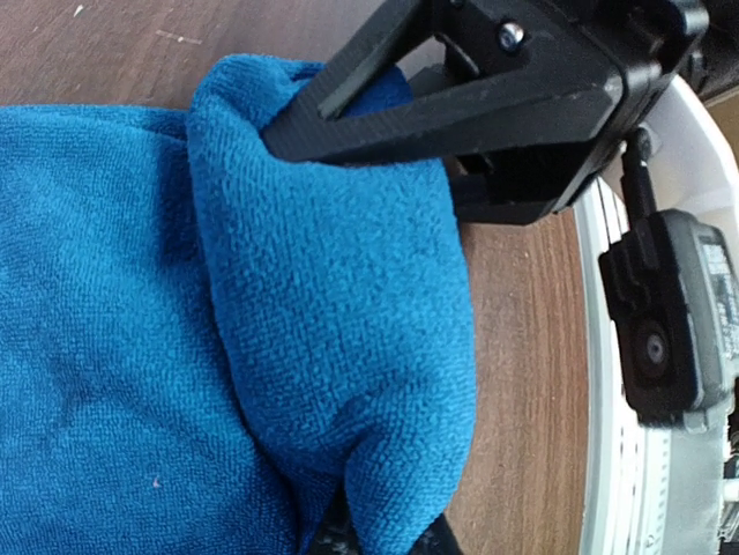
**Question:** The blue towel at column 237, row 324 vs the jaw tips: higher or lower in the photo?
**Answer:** In the photo, the blue towel at column 237, row 324 appears higher than the jaw tips.

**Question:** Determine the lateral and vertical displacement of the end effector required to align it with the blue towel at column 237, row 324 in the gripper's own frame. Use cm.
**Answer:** You'd move 3.3 cm left and 4.6 cm up.

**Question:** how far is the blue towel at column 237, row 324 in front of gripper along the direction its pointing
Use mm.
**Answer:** Something like 8 mm.

